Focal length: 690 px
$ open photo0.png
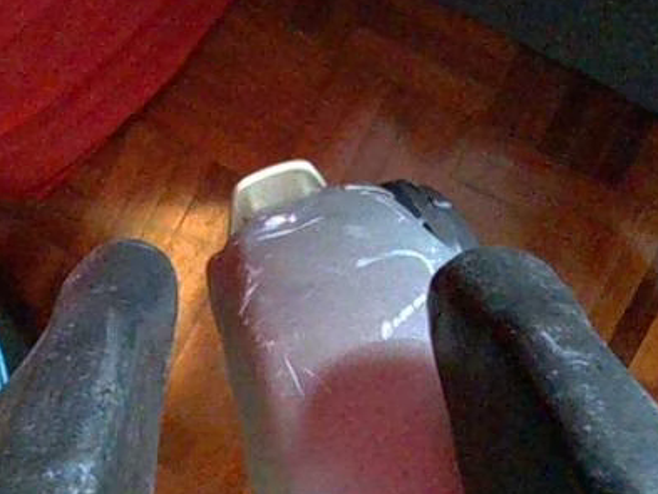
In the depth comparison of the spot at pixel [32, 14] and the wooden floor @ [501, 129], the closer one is the spot at pixel [32, 14].
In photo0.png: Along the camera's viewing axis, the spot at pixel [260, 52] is 55.1 centimetres out.
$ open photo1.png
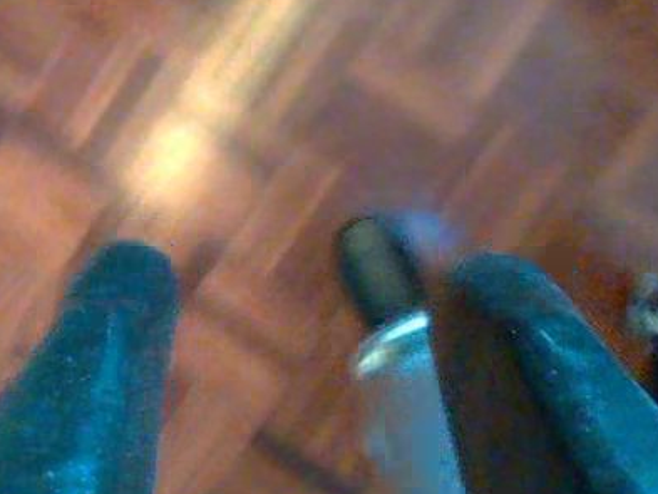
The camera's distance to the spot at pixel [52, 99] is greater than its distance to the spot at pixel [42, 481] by 60.9 centimetres.
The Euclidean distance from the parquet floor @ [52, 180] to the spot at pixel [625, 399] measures 68.2 centimetres.
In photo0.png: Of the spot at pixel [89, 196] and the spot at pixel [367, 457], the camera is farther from the spot at pixel [89, 196].
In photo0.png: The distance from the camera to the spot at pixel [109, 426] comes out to 6.1 centimetres.
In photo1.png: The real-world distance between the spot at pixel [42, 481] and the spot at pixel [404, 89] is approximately 65.4 centimetres.
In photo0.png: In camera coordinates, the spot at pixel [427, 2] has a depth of 55.6 centimetres.
